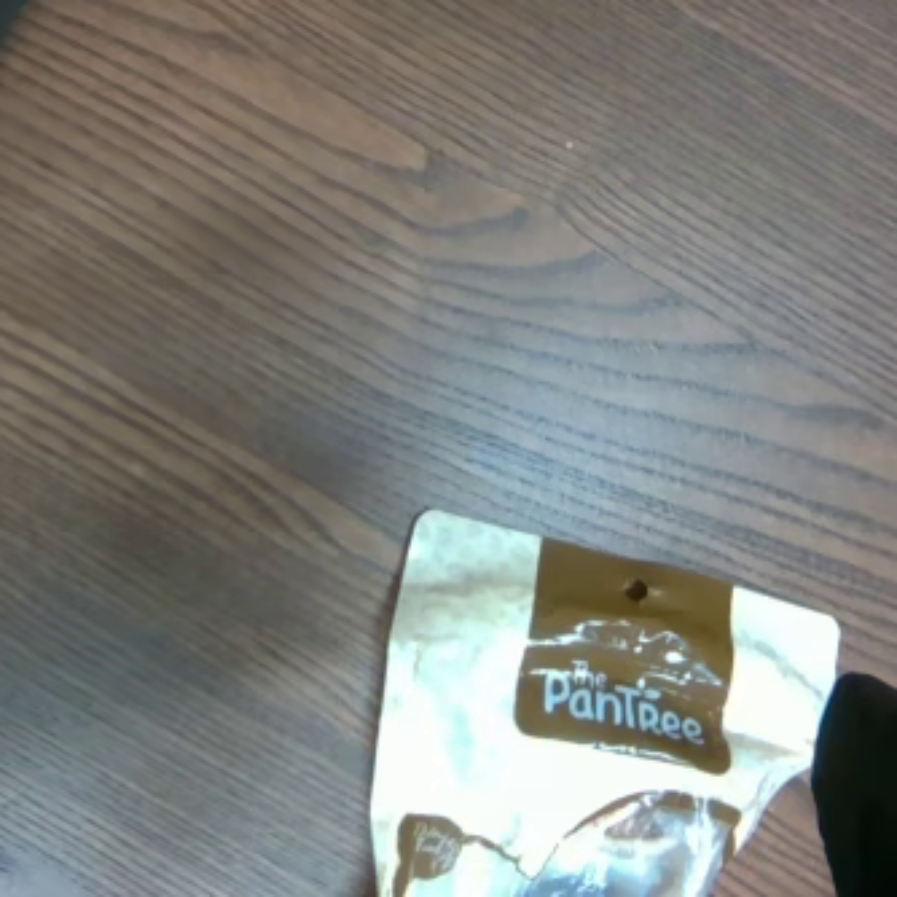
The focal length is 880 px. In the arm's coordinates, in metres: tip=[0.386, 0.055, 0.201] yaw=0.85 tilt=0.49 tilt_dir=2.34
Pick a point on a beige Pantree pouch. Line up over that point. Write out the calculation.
Beige Pantree pouch: at (610, 683)
Where the gripper would land: (311, 532)
Error right in the image ≈ 0.098 m
Error up in the image ≈ -0.046 m
Image right, in the arm's axes = (cos(yaw), sin(yaw)) = (cos(0.85), sin(0.85)) = (0.660, 0.751)
Image up, in the arm's axes = (-sin(yaw), cos(yaw)) = (-0.751, 0.660)
Move = error right × image right + error up × image up = 0.098 × (0.660, 0.751) + (-0.046) × (-0.751, 0.660) = (0.099, 0.043) m
New position = tip + move = (0.386, 0.055) + (0.099, 0.043) = (0.485, 0.098) m
Length of the move = √(0.099² + 0.043²) = 0.108 m
Lined up already (within 0.02 m)? 0.108 ≥ 0.02, so no
